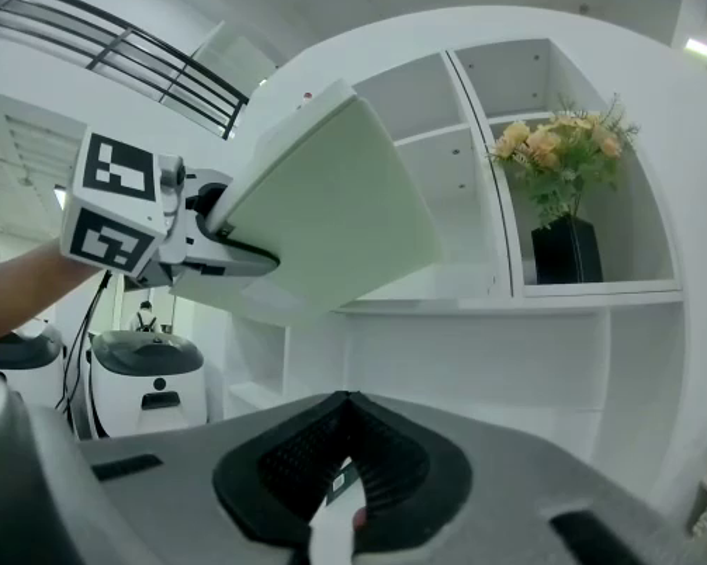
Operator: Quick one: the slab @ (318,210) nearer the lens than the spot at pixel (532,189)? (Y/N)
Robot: Y.
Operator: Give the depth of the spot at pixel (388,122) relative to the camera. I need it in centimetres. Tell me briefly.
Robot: Approximately 62.6 centimeters.
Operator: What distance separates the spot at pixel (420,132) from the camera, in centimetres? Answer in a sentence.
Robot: It's 62.4 centimeters away.
